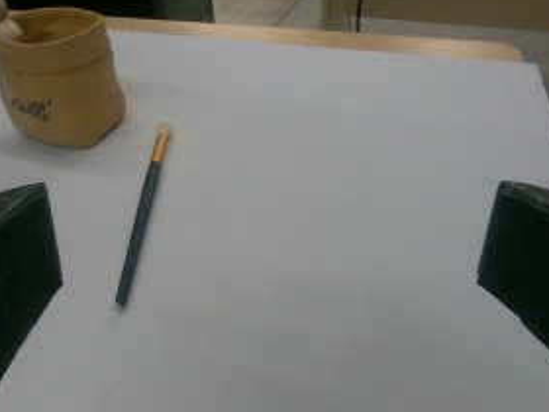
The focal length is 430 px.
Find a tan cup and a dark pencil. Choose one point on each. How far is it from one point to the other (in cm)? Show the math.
Tan cup: pixel (61, 95), depth ≈ 27.8 cm
Dark pencil: pixel (151, 181), depth ≈ 26.5 cm
Gap in the image plane ≈ 8.4 cm
Depth gap = 27.8 − 26.5 = 1.3 cm
Distance = √(gap in the image plane² + depth gap²) = √(8.4² + 1.3²) = 8.5 cm
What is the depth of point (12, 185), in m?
0.279
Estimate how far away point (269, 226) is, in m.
0.235
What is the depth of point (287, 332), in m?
0.185
